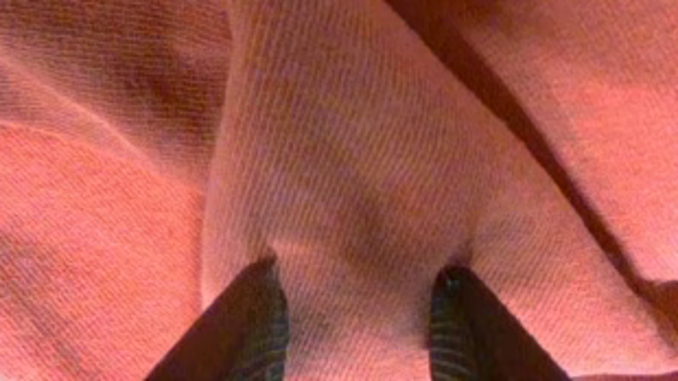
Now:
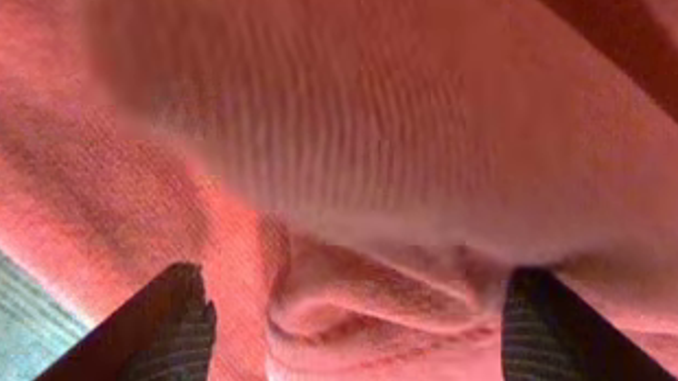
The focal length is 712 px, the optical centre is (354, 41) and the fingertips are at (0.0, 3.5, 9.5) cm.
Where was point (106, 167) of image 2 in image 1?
[53, 279]
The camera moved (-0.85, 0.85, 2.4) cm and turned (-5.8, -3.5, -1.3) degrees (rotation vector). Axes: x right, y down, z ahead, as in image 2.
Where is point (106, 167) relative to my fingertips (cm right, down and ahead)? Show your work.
Match in image 1: (53, 279)
Lens distortion: small
Without the rotation = (53, 279) rotated by (5.8, 3.5, 1.3) degrees = (106, 191)
Disparity in y = 191 − 167 = 24 px
Pixels from centre = 191 − 41 = 150 px
Depth = (focal length × move down − pixels from centre × move ahead) ÷ disparity = (712 × 0.85 − 150 × 2.4) ÷ 24 = (605.2 − 360) ÷ 24 = 245.2 ÷ 24 = 10.2 cm
Right of the camera = (x − centre x) × depth ÷ focal length = (106 − 354) × 10.2 ÷ 712 = -3.6 cm
Down from the camera = (y − centre y) × depth ÷ focal length = (167 − 41) × 10.2 ÷ 712 = 1.8 cm
Offset = (right, down, depth) − fingertips = (-3.6, 1.8, 10.2) − (0.0, 3.5, 9.5) = (-3.6, -1.7, 0.7) cm
Is that point where the fingertips would close? maybe
